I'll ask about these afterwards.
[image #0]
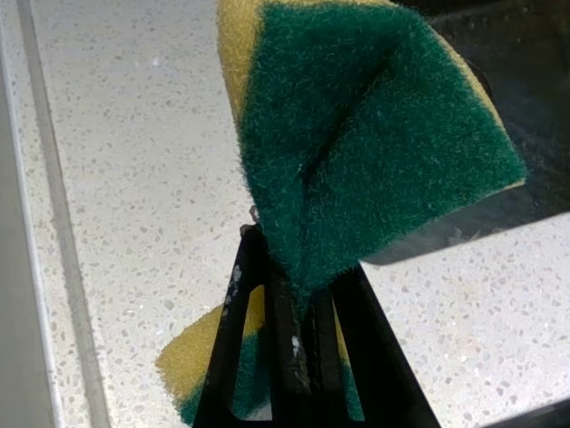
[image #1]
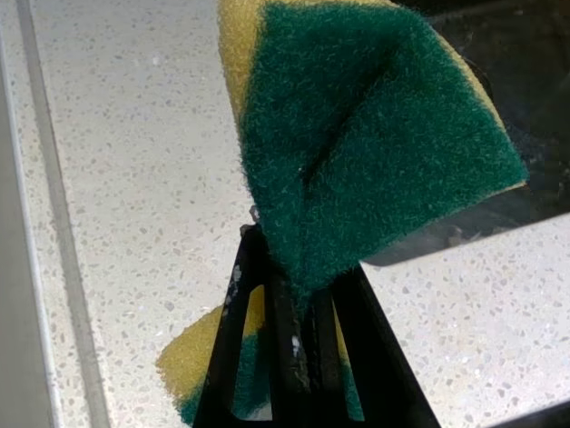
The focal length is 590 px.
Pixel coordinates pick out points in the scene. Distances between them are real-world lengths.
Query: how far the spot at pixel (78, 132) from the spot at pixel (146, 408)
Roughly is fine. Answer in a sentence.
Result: The distance of the spot at pixel (78, 132) from the spot at pixel (146, 408) is about 19 cm.
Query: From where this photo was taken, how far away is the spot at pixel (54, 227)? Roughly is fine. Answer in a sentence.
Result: Measured from the camera, the spot at pixel (54, 227) is 31 cm away.
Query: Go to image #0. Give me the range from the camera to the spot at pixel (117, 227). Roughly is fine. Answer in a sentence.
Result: The distance between the lens and the spot at pixel (117, 227) is 35 cm.
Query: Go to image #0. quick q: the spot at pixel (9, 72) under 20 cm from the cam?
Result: No.
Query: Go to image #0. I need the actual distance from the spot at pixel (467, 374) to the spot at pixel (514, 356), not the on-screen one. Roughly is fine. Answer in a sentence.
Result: The segment joining the spot at pixel (467, 374) and the spot at pixel (514, 356) has a length of 3 cm.
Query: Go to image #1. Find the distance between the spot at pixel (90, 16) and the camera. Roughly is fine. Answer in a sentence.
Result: The spot at pixel (90, 16) has a depth from the camera of 44 cm.
